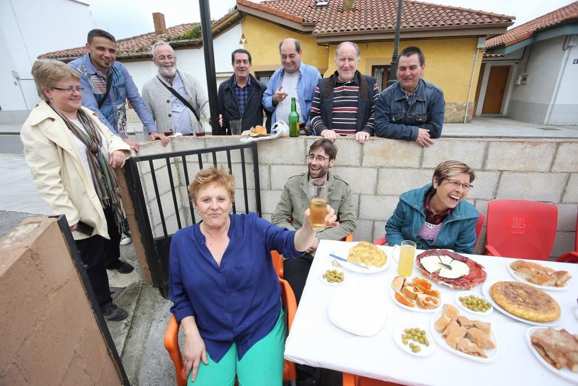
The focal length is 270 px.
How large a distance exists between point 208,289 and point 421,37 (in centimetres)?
1211

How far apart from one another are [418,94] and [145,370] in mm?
3303

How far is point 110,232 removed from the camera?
2.50m

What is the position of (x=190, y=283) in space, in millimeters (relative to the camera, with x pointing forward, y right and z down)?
(1570, -583, 534)

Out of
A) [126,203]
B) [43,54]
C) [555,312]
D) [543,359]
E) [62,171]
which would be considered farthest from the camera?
[43,54]

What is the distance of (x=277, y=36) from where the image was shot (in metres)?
11.2

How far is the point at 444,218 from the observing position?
211 centimetres

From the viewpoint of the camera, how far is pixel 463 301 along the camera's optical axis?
1.39m

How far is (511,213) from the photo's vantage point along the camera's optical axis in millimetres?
2447

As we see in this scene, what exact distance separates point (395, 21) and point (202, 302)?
40.7 feet

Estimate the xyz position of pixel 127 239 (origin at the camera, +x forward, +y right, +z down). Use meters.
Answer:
(3.53, -2.15, 0.62)

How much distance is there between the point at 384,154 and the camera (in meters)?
2.65

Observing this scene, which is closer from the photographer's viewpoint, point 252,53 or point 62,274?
point 62,274

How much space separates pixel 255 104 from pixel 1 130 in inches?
793

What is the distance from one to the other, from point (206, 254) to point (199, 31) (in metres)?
14.2

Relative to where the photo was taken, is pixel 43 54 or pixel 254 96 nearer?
pixel 254 96

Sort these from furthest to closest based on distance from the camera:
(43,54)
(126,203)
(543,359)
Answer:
(43,54) > (126,203) > (543,359)

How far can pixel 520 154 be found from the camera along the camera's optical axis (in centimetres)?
244

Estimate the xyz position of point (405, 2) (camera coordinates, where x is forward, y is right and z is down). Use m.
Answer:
(11.99, 5.26, -8.62)

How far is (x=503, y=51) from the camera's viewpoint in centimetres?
1286

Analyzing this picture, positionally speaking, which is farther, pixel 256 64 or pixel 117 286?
pixel 256 64

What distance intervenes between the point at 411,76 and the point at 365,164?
0.92 m

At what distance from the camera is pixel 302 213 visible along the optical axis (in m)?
2.50
